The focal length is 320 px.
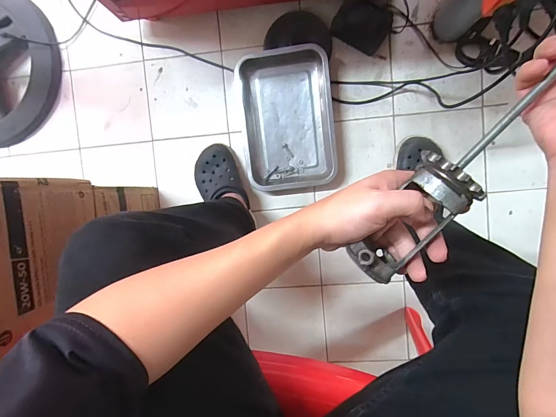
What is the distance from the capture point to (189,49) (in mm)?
798

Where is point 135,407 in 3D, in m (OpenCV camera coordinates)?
(-0.108, 0.152, 0.241)

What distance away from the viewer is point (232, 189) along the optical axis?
71.5 cm

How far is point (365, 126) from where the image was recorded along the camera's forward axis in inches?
29.91

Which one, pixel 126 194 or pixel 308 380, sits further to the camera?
pixel 126 194

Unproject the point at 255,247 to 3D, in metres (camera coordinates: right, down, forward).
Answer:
(-0.018, 0.033, 0.262)

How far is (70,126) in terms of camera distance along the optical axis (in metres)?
0.843

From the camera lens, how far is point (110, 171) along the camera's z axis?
0.826 metres

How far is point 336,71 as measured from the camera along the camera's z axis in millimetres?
759

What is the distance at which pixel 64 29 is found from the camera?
82.1 cm

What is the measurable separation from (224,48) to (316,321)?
72.6 centimetres

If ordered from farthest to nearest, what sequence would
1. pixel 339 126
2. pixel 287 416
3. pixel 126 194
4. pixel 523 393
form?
pixel 339 126, pixel 126 194, pixel 287 416, pixel 523 393

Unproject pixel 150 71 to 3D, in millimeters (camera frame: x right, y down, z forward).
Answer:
(-324, -351, 805)

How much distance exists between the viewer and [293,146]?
2.558 feet

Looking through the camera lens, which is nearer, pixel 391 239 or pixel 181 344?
pixel 181 344

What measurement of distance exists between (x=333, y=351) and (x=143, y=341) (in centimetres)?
68.4

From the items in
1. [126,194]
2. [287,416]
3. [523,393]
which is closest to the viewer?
[523,393]

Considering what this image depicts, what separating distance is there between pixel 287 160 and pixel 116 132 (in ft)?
1.496

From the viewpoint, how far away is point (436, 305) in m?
0.408

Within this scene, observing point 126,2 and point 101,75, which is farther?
point 101,75

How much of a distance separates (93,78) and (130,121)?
0.496ft

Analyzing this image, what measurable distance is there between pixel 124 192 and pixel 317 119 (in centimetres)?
46.8

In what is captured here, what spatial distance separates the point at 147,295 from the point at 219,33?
74.6cm
